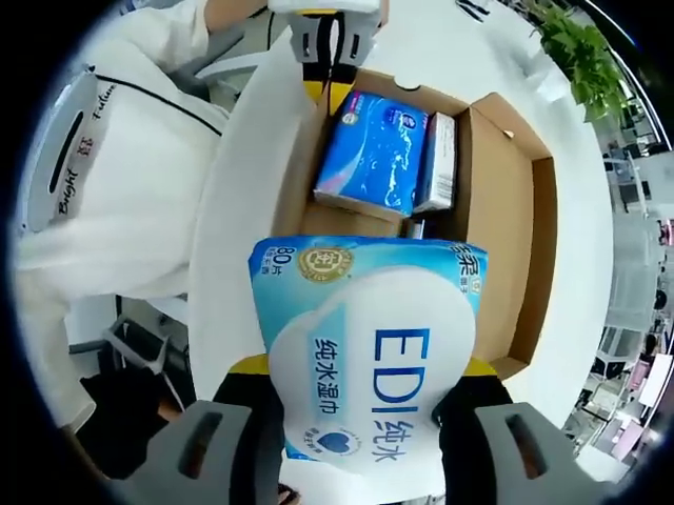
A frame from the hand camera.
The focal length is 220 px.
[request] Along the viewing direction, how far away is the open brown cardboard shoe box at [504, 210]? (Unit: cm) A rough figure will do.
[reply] Around 20 centimeters
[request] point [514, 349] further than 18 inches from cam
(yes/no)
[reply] No
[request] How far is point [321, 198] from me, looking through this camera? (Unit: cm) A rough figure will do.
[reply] Around 22 centimeters
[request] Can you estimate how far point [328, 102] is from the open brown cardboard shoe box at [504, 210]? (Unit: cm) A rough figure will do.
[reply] Around 22 centimeters
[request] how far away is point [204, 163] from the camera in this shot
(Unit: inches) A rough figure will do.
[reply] Around 9 inches
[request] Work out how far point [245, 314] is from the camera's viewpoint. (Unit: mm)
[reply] Around 241 millimeters
